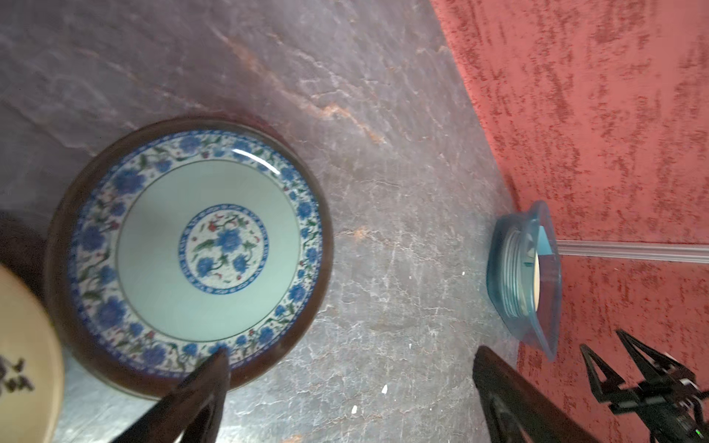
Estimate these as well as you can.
Along the viewing direction, how far away is the blue-patterned plate at 207,244? 15.7 centimeters
From where this photo was taken, how far away is the surface at 153,342? 13.4 centimeters
Would you say the surface at 545,207 lies more than 20 centimeters from where the camera is? Write 1 for yes and 0 for no. 1
depth check: the surface at 318,47 vs the surface at 581,209, which is farther the surface at 581,209
Can you tell if the surface at 324,201 is more than 35 centimeters away from the camera? Write 1 for yes and 0 for no. 0
